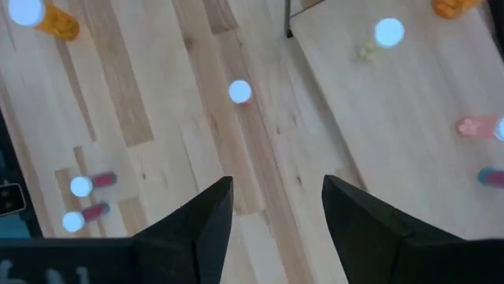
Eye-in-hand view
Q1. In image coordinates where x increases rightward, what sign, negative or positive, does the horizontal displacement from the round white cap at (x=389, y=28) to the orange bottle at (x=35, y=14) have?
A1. negative

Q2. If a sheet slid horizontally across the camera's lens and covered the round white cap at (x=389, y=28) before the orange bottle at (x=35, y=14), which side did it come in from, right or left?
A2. right

